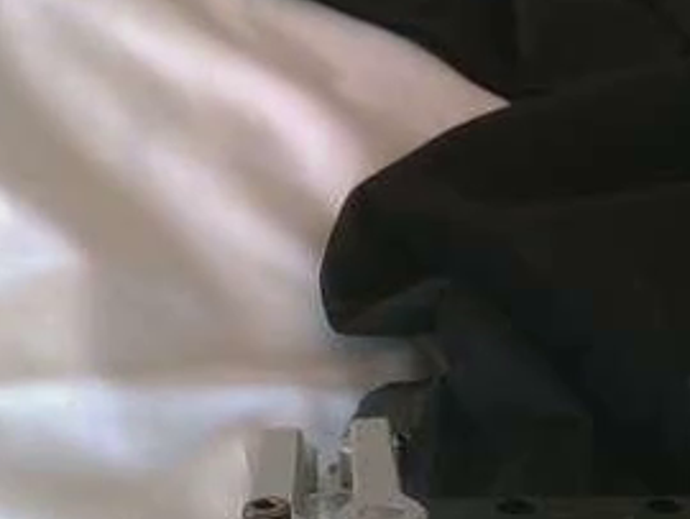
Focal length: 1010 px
* **depth of pixel (x=665, y=139):** 327 millimetres
* **depth of pixel (x=356, y=139):** 331 millimetres
* **depth of pixel (x=635, y=123):** 325 millimetres
* **depth of pixel (x=295, y=371):** 272 millimetres
* **depth of pixel (x=167, y=121):** 329 millimetres
* **depth of pixel (x=279, y=338):** 279 millimetres
